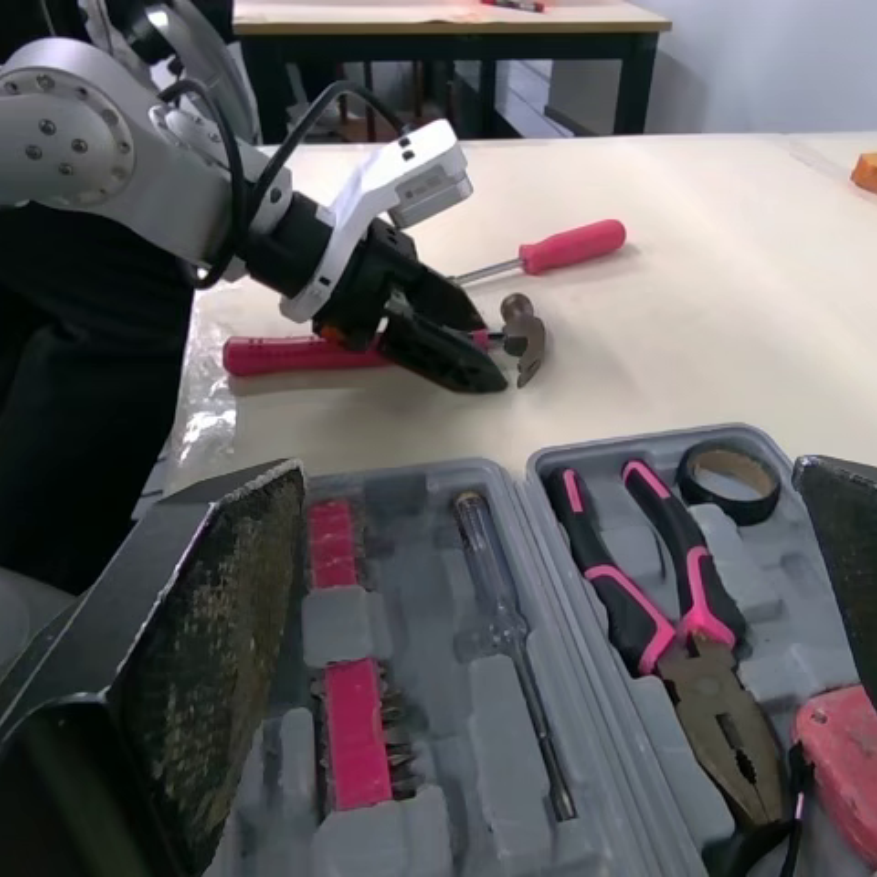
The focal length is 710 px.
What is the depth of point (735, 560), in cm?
27.3
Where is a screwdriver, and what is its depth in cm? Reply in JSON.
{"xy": [569, 247], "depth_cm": 48.5}
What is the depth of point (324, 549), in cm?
27.2
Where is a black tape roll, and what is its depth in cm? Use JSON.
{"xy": [724, 457], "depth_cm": 31.5}
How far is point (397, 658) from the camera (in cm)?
24.5
